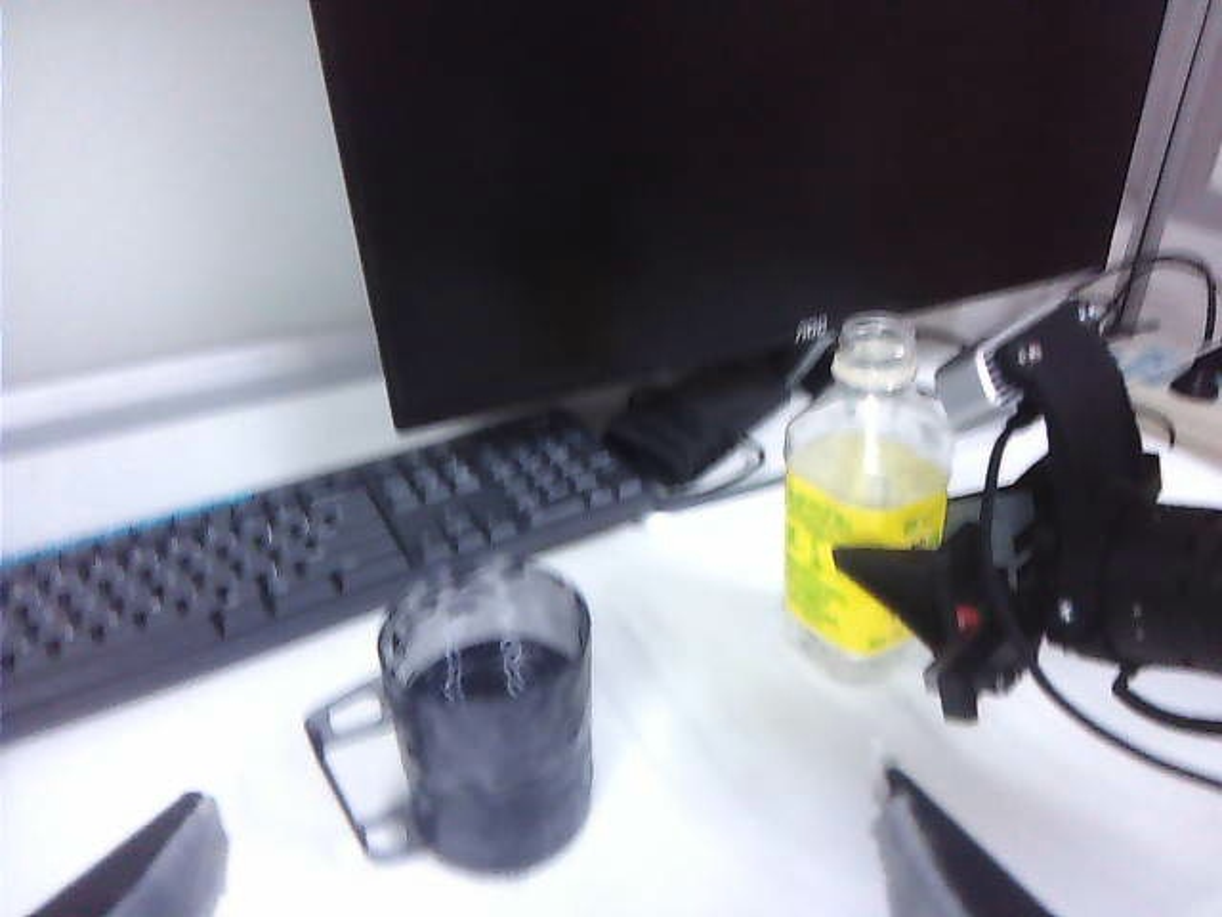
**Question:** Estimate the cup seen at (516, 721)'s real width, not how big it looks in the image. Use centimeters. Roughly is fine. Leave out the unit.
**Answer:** 10

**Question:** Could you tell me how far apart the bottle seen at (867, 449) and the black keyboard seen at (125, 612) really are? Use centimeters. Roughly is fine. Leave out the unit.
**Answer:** 37

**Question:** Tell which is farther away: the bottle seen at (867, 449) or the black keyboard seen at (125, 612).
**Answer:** black keyboard

